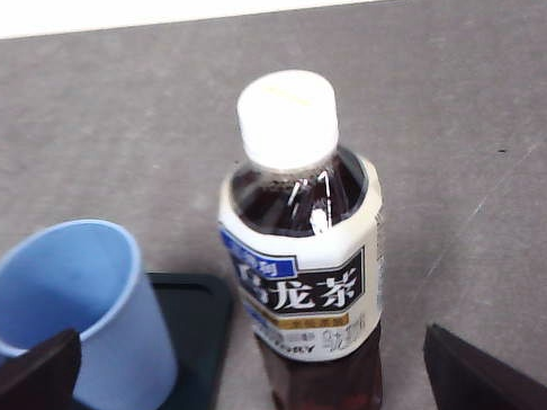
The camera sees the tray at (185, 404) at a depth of 299 millimeters.
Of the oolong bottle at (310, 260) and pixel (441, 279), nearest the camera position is the oolong bottle at (310, 260).
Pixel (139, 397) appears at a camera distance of 279 millimeters.
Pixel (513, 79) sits 478 millimeters from the camera.
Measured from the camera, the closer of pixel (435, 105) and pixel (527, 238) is pixel (527, 238).
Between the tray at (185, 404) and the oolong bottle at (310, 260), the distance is 180 millimeters.
